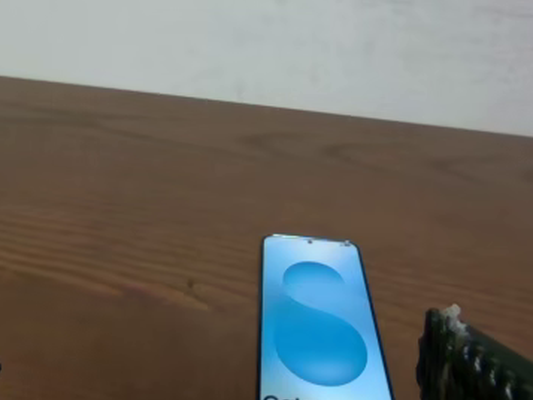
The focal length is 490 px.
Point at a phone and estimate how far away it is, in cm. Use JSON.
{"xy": [324, 393], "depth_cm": 26.3}
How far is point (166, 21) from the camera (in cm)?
58.5
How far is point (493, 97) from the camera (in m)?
0.569
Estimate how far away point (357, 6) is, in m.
0.543
